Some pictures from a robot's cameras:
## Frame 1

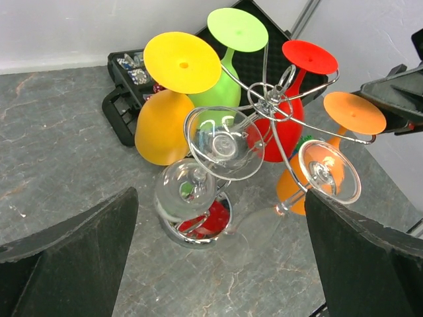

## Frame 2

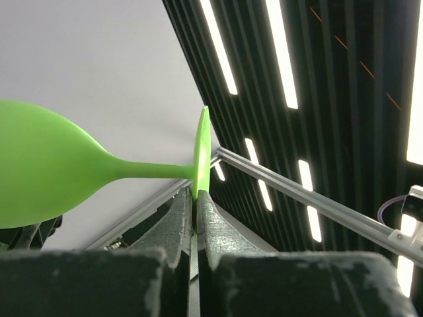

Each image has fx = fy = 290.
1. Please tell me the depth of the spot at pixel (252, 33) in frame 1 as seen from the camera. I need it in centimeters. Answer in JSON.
{"estimate_cm": 34.1}
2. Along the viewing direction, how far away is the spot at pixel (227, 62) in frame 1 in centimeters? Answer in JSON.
{"estimate_cm": 38.1}
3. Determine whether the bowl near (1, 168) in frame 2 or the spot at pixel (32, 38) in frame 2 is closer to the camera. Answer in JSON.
{"estimate": "bowl near (1, 168) in frame 2"}
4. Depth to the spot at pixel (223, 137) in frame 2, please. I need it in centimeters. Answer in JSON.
{"estimate_cm": 362.5}
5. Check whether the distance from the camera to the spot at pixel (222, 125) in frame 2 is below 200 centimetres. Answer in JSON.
{"estimate": false}
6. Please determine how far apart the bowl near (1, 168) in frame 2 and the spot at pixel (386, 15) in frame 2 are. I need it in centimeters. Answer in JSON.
{"estimate_cm": 174.7}
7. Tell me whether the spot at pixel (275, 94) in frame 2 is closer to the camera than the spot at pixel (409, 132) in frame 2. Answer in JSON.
{"estimate": false}
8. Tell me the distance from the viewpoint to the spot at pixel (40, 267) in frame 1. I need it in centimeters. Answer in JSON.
{"estimate_cm": 7.1}
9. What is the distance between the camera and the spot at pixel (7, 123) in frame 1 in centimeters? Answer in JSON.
{"estimate_cm": 55.3}
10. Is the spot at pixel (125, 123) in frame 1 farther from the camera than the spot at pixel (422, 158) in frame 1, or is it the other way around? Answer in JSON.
{"estimate": "spot at pixel (422, 158) in frame 1"}
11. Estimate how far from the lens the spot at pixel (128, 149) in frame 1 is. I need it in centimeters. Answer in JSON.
{"estimate_cm": 60.2}
